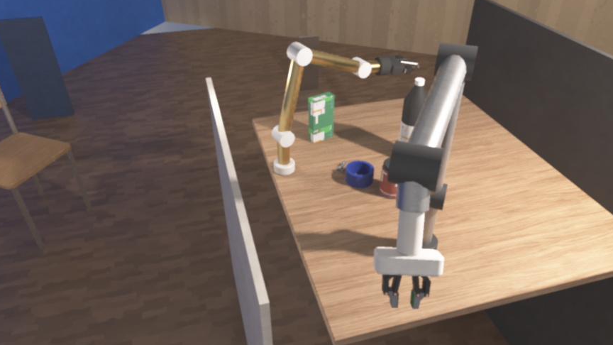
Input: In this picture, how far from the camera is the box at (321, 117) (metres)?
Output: approximately 1.75 meters
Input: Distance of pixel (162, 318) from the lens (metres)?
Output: approximately 2.23 meters
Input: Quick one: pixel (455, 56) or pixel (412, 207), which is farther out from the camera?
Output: pixel (455, 56)
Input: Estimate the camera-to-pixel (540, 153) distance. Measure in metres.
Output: approximately 1.71 meters
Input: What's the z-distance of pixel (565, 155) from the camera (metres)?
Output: approximately 1.59 meters
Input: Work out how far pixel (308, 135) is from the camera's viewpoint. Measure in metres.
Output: approximately 1.81 meters
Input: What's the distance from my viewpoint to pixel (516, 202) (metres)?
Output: approximately 1.49 meters
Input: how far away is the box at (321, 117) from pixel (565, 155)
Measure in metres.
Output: approximately 0.87 meters
